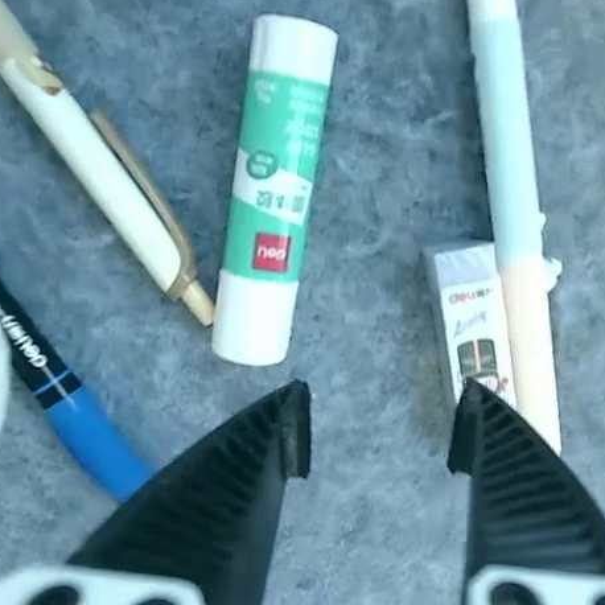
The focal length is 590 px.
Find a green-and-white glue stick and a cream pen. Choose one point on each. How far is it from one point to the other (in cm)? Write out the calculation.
Green-and-white glue stick: pixel (275, 188), depth ≈ 13.8 cm
Cream pen: pixel (75, 130), depth ≈ 14.3 cm
Difference across the image ≈ 5.0 cm
Depth difference = 14.3 - 13.8 = 0.5 cm
Distance = sqrt(difference across the image^2 + depth difference^2) = sqrt(5.0^2 + 0.5^2) = 5.0 cm
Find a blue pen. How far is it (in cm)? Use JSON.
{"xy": [28, 353], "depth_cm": 15.4}
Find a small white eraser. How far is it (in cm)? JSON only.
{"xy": [470, 322], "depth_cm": 15.1}
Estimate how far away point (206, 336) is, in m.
0.16
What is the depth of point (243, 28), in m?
0.15
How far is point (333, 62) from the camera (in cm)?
14.8
